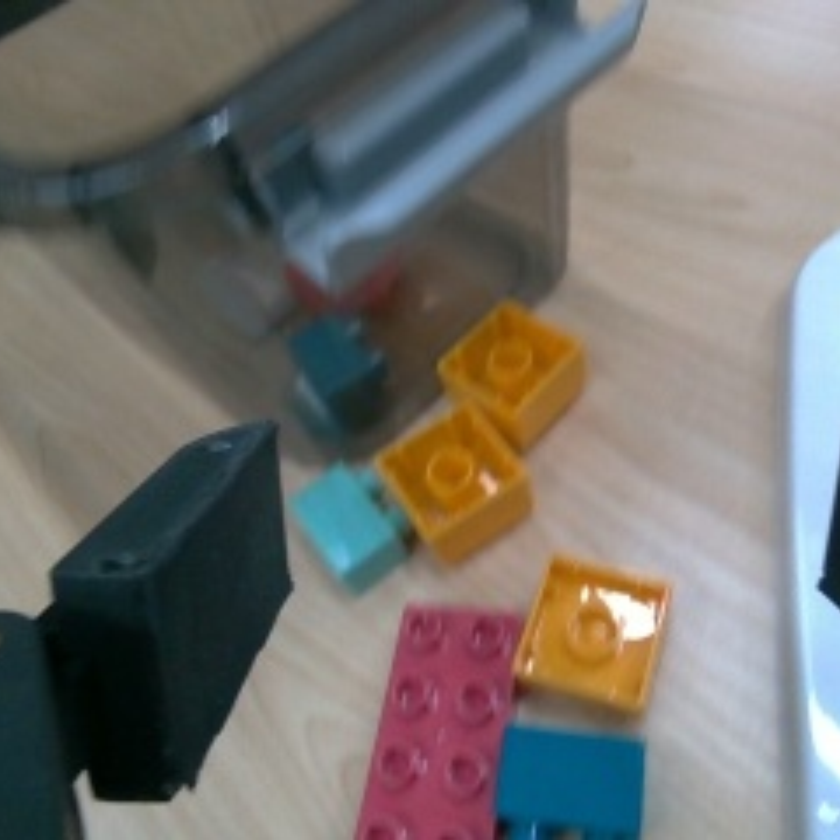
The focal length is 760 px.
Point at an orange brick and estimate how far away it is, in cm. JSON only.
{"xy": [600, 631], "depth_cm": 18.7}
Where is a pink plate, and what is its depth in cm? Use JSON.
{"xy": [435, 719], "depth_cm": 18.0}
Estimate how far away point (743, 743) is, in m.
0.175
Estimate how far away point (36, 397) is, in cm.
28.4
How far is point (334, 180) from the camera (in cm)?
14.9
